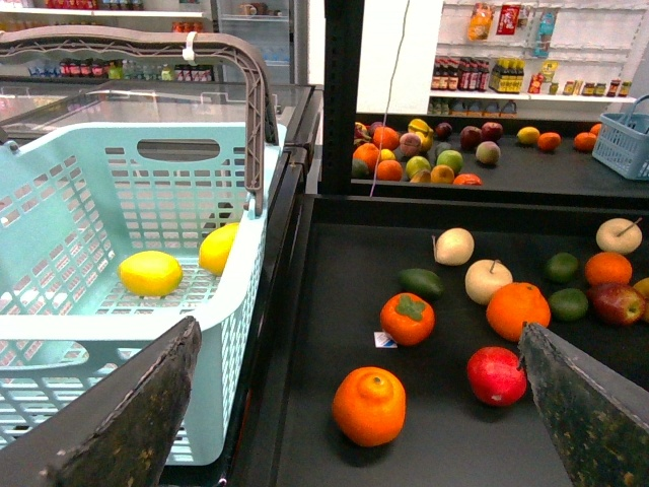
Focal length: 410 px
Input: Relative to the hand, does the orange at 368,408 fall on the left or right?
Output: Right.
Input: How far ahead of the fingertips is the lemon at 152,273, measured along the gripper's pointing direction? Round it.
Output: 13 inches.
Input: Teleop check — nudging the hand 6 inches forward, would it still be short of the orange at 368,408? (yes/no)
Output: Yes.
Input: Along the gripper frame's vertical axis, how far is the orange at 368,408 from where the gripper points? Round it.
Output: 13 inches down.
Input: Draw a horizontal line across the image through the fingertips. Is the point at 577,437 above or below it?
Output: Below.
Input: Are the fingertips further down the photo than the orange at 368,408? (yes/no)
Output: No.
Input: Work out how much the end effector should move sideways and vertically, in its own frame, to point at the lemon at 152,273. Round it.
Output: 8 inches left, 8 inches down.
